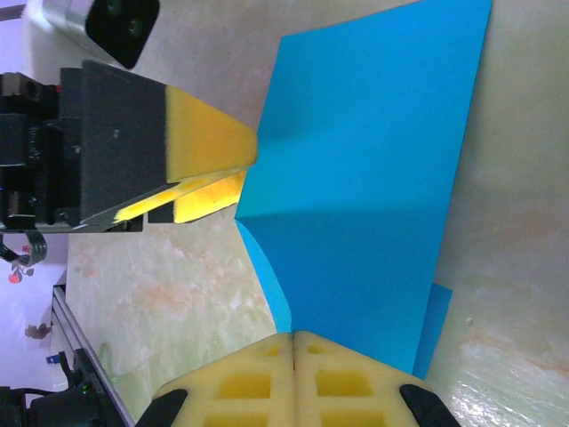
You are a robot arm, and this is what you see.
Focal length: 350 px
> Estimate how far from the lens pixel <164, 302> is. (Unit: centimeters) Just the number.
30
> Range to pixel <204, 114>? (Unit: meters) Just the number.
0.13
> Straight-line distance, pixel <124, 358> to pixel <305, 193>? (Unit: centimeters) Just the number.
33
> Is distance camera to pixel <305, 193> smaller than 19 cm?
Yes.
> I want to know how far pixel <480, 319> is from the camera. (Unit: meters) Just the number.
0.12
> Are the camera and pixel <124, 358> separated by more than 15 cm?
Yes.
